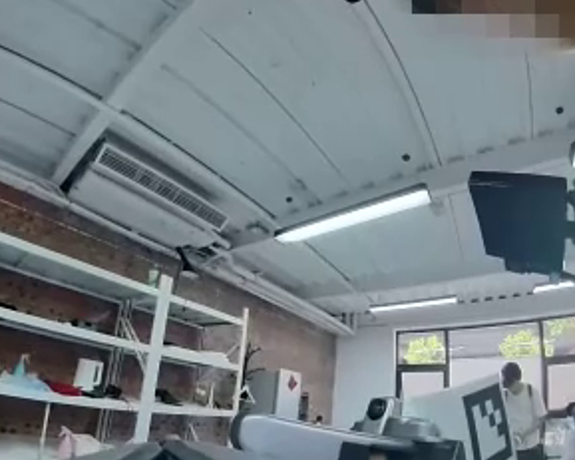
Q: Tell me if point 154,249 is beyond 4 feet from the camera. Answer yes or no.
A: Yes
Q: Point 74,283 closer than 15 feet to the lens? Answer yes or no.
A: Yes
Q: What distance is there between point 74,283 and point 317,62? I need it in feet. Number only.
A: 7.1
